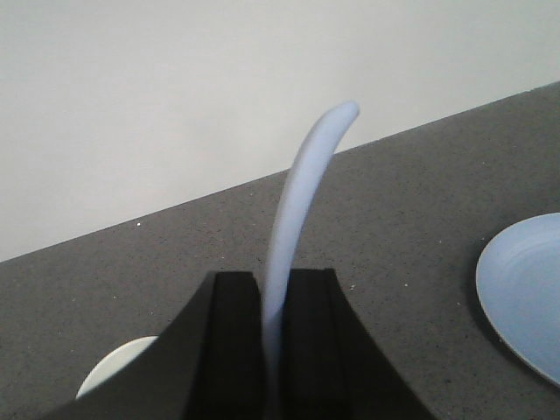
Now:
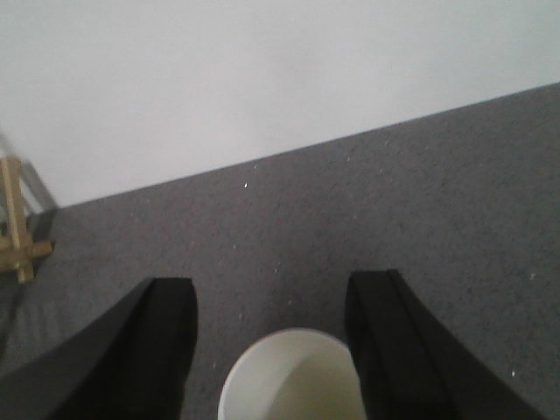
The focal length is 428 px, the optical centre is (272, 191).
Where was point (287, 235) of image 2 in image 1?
[164, 280]
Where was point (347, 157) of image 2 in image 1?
[218, 210]
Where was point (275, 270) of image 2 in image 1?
[151, 311]
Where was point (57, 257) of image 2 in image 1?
out of view
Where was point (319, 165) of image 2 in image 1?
[195, 219]
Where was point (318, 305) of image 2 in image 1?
hidden
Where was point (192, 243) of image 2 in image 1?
[74, 299]
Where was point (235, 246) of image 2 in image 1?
[116, 295]
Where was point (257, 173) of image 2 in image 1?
[139, 231]
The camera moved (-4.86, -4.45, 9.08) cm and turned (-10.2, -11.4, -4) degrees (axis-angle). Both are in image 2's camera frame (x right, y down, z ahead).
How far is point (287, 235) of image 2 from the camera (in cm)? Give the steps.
Match in image 1: (164, 280)
Lens distortion: small
Corrected for the turn = (164, 280) rotated by (10.2, 11.4, 4) degrees = (250, 196)
Parallax in y = 196 - 235 = -39 px
Pixels from centre = 196 - 191 = 5 px
Depth = (focal length · move down - pixels from centre · move ahead) / parallax = (428 · (-4.45) - 5 · 9.08) / (-39) = (-1904.6 - 45.4) / (-39) = -1950 / (-39) = 50.0 cm
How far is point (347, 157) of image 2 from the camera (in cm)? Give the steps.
Match in image 1: (218, 210)
Lens distortion: small
Corrected for the turn = (218, 210) rotated by (10.2, 11.4, 4) degrees = (305, 133)
Parallax in x = 305 - 347 = -42 px
Pixels from centre = 305 - 272 = 33 px
Depth = (focal length · move right - pixels from centre · move ahead) / parallax = (428 · (-4.86) - 33 · 9.08) / (-42) = (-2080.08 - 299.64) / (-42) = -2379.72 / (-42) = 56.7 cm
